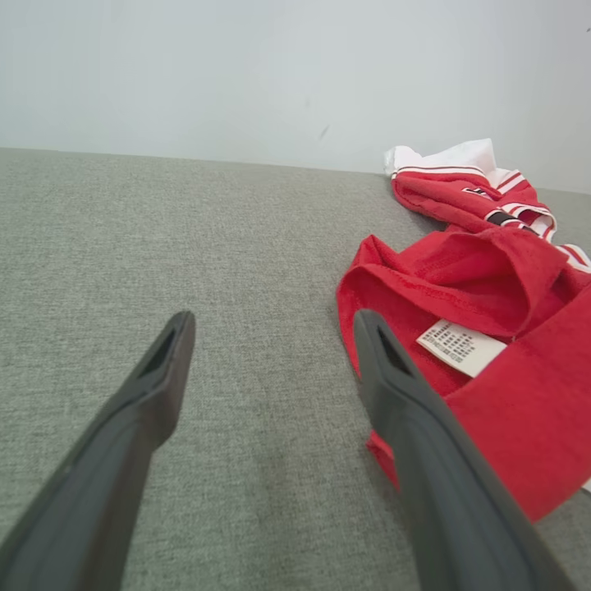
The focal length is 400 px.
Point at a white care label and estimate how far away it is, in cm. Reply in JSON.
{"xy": [463, 347], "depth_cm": 18.6}
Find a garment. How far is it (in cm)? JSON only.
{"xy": [551, 409], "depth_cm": 16.4}
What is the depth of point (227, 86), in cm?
51.2
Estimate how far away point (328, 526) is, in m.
0.142
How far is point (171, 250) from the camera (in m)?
0.236
